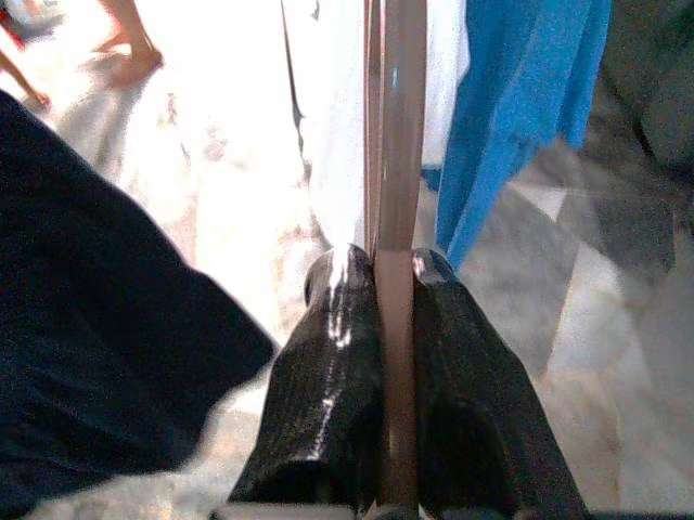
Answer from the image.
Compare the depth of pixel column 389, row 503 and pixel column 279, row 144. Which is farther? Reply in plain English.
Of the two, pixel column 389, row 503 and pixel column 279, row 144, the farther is pixel column 279, row 144.
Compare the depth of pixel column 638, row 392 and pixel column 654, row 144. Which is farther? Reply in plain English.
Of the two, pixel column 638, row 392 and pixel column 654, row 144, the farther is pixel column 654, row 144.
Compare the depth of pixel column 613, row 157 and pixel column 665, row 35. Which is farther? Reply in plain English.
Of the two, pixel column 613, row 157 and pixel column 665, row 35, the farther is pixel column 613, row 157.
